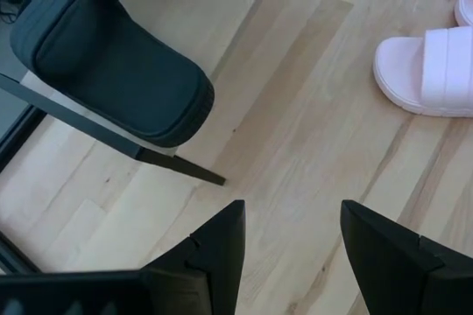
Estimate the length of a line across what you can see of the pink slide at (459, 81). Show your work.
Actual size ≈ 10.1 cm
Endpoints: (458, 117), (462, 27)
Size in the image = √((462 − 458)² + (117 − 27)²) = 90 px
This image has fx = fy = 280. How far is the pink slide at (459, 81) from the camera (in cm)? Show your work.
Depth = focal length × actual size / size in the image = 280 × 10.1 / 90 = 31.4 cm
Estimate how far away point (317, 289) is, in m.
0.325
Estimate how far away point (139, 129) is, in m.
0.216
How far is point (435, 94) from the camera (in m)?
0.325
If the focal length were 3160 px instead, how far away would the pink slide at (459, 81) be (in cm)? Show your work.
Depth = focal length × actual size / size in the image = 3160 × 10.1 / 90 = 354.6 cm
